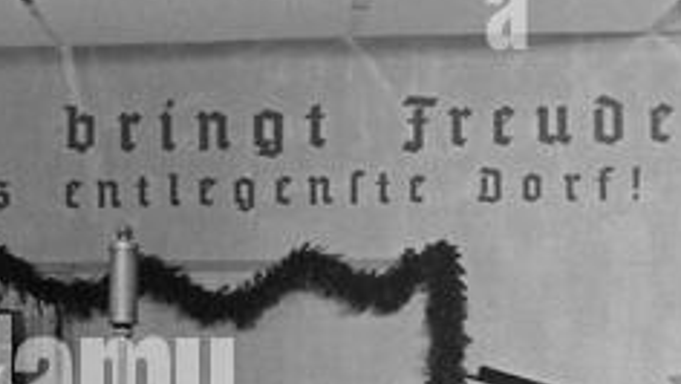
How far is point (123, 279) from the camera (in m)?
5.773
